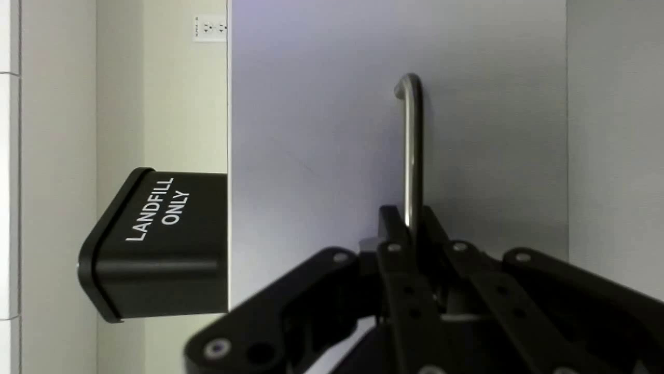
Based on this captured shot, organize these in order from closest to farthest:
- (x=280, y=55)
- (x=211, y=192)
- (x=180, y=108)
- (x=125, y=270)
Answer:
1. (x=280, y=55)
2. (x=125, y=270)
3. (x=211, y=192)
4. (x=180, y=108)

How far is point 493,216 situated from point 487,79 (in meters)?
0.06

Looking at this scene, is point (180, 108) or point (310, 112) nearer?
point (310, 112)

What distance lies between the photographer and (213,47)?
96.6cm

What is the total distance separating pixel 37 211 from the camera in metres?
0.75

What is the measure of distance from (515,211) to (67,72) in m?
0.98

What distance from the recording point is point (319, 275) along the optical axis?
0.11 m

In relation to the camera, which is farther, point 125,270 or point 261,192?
point 125,270

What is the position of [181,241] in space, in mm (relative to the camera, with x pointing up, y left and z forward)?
(-58, 169, 419)

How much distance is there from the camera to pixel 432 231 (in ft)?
0.47

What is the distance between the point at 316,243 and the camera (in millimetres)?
166

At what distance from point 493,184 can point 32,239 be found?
0.87 metres

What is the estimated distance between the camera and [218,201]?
47.1cm

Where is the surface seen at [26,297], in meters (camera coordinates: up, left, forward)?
(-0.207, 0.588, 0.726)

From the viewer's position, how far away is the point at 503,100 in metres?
0.17

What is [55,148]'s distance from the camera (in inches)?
31.67

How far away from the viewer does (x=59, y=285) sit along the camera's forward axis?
32.55 inches

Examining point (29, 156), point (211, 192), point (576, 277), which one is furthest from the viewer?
point (29, 156)

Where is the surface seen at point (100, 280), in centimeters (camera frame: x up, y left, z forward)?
(-9.7, 24.9, 40.3)

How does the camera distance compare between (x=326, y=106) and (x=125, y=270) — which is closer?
(x=326, y=106)

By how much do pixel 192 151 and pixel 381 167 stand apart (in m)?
0.90

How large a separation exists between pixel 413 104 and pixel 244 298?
10.9cm

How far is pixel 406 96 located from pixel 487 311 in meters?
0.09
